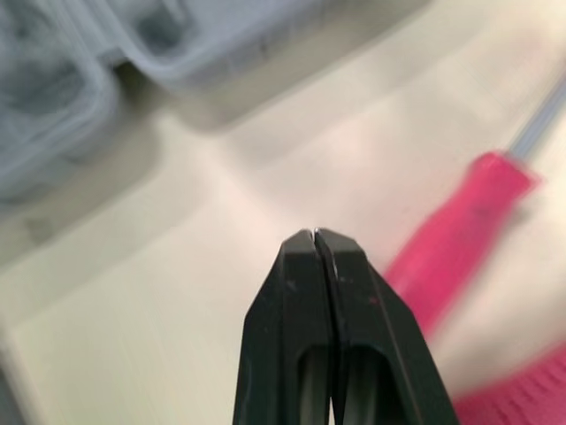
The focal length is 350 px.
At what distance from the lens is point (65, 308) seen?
0.12m

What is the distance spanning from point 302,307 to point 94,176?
3.74 inches

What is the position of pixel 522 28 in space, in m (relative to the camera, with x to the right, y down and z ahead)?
(0.086, -0.066, 0.122)

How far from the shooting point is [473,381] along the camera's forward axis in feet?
0.34

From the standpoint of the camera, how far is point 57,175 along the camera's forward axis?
11.3cm

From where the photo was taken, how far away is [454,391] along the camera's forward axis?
10.2cm

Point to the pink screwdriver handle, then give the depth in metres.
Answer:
(460, 234), 0.100 metres

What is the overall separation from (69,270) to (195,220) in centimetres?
4.7

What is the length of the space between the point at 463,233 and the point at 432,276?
1.6 cm

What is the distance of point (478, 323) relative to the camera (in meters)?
0.11

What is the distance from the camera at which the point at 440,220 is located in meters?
0.10

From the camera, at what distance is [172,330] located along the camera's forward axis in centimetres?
11.3

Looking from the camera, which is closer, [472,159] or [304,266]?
[304,266]

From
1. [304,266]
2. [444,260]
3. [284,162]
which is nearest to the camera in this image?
[304,266]

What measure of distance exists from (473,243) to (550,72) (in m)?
0.07

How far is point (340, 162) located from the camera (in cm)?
11.9

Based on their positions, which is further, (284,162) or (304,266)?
(284,162)

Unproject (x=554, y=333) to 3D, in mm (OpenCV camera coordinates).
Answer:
(84, 37, 104)
